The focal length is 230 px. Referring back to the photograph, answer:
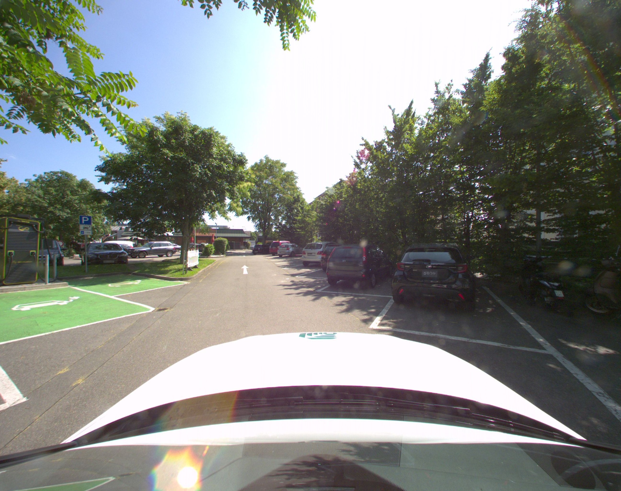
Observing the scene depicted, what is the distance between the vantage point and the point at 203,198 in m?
12.8

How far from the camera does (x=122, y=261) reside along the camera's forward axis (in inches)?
540

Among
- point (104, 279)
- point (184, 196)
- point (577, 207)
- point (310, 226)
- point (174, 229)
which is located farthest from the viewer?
point (310, 226)

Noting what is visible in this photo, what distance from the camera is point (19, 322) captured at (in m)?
4.82

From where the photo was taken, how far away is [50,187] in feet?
71.6

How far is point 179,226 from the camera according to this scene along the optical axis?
47.5 ft

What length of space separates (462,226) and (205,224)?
60.5 feet

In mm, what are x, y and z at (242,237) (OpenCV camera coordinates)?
(-18638, -1733, 59937)

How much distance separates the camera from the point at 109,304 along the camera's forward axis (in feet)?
20.6

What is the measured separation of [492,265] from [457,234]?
1704 mm

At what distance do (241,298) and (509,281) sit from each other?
8497 millimetres

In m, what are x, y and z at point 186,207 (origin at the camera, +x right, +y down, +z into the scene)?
(-7.82, -2.18, 14.13)

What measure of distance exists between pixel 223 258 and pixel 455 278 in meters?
23.3

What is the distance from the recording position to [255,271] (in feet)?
42.6

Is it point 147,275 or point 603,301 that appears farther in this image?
point 147,275

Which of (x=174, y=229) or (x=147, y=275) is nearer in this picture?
(x=147, y=275)

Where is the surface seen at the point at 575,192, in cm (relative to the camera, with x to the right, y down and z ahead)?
(604, -117, 538)

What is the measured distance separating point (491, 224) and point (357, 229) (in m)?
8.78

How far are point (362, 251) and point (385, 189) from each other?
14.8 feet

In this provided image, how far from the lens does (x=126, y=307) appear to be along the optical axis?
5.95 m

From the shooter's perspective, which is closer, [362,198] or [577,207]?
[577,207]

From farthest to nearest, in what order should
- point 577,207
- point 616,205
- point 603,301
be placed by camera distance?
point 577,207 → point 616,205 → point 603,301

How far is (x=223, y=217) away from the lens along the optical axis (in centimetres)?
2268
